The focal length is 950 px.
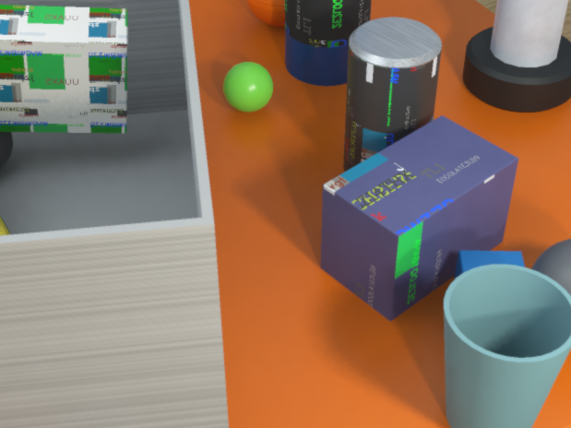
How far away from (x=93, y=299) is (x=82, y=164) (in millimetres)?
379

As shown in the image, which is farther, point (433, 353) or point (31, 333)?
point (433, 353)

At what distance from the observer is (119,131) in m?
0.72

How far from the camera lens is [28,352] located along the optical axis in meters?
0.42

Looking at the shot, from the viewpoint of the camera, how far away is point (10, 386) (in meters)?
0.43

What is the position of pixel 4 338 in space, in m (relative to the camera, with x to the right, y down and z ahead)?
(-0.122, 0.054, 0.410)

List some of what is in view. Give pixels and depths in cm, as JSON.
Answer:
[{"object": "cup", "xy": [508, 326], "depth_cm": 56.7}, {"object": "box", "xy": [13, 65], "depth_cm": 66.5}]

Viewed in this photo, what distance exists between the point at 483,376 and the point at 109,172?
36.7 centimetres

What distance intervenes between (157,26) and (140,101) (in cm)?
7.4

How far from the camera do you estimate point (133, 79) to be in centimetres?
79.3

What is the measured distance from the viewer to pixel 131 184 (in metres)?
0.74

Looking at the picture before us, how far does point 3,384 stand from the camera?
42.9 centimetres

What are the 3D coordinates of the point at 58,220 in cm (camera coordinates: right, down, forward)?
(-17.1, 0.5, 71.2)

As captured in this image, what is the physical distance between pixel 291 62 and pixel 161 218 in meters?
0.22

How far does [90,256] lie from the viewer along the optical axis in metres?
0.39

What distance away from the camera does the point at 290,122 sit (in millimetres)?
811
